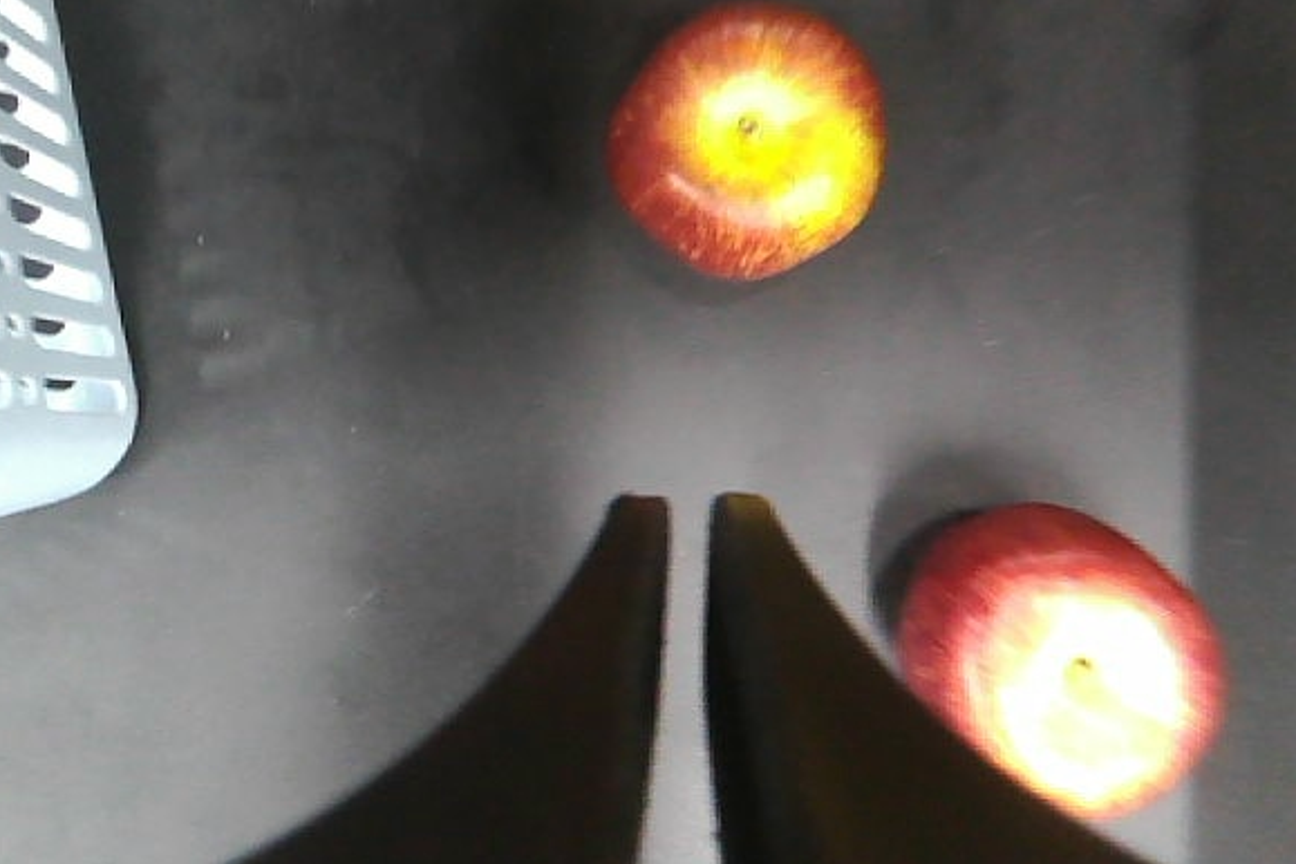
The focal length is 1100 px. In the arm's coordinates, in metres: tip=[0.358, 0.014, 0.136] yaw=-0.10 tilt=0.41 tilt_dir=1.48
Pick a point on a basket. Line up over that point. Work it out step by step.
Basket: at (52, 357)
Going straight down, the gripper lands at: (678, 428)
Gap right in the image ≈ -0.162 m
Gap up in the image ≈ 0.021 m
Image right, in the arm's axes = (cos(yaw), sin(yaw)) = (cos(-0.10), sin(-0.10)) = (0.995, -0.100)
Image up, in the arm's axes = (-sin(yaw), cos(yaw)) = (0.100, 0.995)
Move = gap right × image right + gap up × image up = -0.162 × (0.995, -0.100) + 0.021 × (0.100, 0.995) = (-0.159, 0.037) m
Goal = tip + move = (0.358, 0.014) + (-0.159, 0.037) = (0.199, 0.051) m
Length of the move = √((-0.159)² + 0.037²) = 0.163 m
Already lined up (within 0.02 m)? 0.163 ≥ 0.02, so no
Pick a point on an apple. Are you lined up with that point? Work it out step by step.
Apple: at (748, 128)
Going straight down, the gripper lands at: (678, 428)
Gap right in the image ≈ 0.017 m
Gap up in the image ≈ 0.084 m
Image right, in the arm's axes = (cos(yaw), sin(yaw)) = (cos(-0.10), sin(-0.10)) = (0.995, -0.100)
Image up, in the arm's axes = (-sin(yaw), cos(yaw)) = (0.100, 0.995)
Move = gap right × image right + gap up × image up = 0.017 × (0.995, -0.100) + 0.084 × (0.100, 0.995) = (0.025, 0.082) m
Goal = tip + move = (0.358, 0.014) + (0.025, 0.082) = (0.383, 0.096) m
Length of the move = √(0.025² + 0.082²) = 0.086 m
Lined up (within 0.02 m)? 0.086 ≥ 0.02, so no
